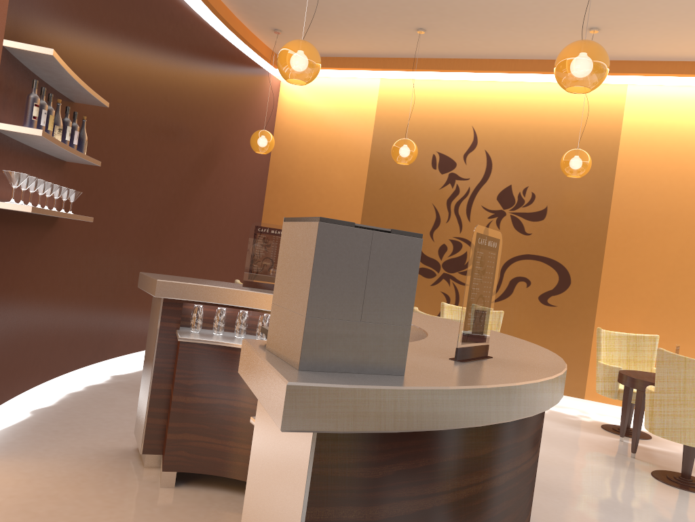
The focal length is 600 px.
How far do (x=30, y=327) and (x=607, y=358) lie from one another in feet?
18.1

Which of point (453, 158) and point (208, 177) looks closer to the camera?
point (208, 177)

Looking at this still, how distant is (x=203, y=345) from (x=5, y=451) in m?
1.35

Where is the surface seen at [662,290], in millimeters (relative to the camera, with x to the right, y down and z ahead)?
(3619, 340, 6924)

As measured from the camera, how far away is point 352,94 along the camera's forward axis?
8360 mm

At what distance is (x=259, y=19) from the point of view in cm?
704

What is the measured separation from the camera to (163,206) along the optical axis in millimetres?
6423

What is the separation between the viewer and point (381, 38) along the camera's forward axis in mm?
7110

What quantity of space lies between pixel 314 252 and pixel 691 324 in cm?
681

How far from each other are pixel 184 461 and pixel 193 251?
420 centimetres

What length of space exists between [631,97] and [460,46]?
2.13 metres

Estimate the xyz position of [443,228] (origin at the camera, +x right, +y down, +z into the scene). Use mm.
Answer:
(1249, -428, 7830)

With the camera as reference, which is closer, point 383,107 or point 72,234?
point 72,234

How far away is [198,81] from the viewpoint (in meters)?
6.80

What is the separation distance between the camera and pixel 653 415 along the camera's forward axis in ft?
15.2

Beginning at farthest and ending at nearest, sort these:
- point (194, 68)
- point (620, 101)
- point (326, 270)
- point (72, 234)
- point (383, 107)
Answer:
1. point (383, 107)
2. point (620, 101)
3. point (194, 68)
4. point (72, 234)
5. point (326, 270)

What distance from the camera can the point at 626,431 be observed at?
6.09 metres

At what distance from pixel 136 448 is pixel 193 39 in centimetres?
456

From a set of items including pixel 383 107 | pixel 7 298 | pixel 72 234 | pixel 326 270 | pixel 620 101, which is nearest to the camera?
pixel 326 270

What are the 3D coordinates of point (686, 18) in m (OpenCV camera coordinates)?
(3.15, -2.25, 5.59)

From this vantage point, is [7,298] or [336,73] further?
[336,73]

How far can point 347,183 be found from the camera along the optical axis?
328 inches

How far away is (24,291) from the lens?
4.09 metres
